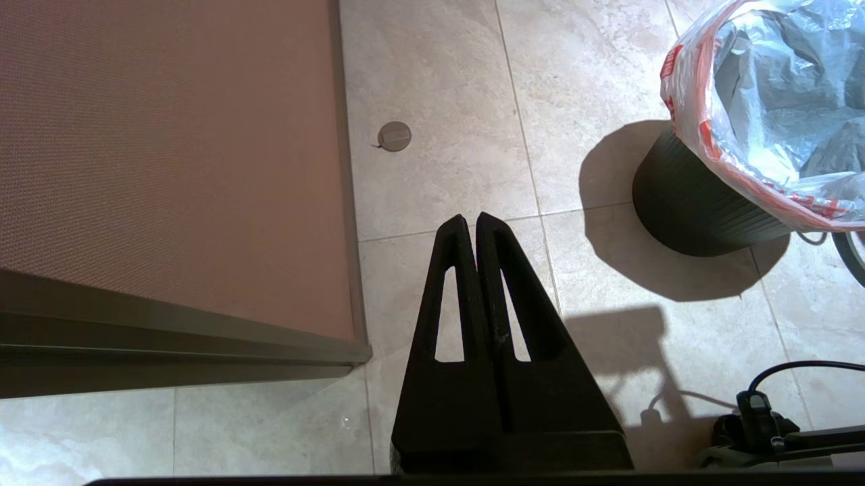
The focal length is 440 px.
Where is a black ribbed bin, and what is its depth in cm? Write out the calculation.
Location: (689, 209)
Opposite edges: (640, 165), (740, 249)
Apparent size = √((740 − 640)² + (249 − 165)²) = 131 px
Real size ≈ 18.1 cm
Distance = focal length × real size ÷ apparent size = 440 × 18.1 ÷ 131 = 60.8 cm
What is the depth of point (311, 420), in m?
0.648
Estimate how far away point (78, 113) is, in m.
0.184
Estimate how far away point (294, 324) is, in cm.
39.4
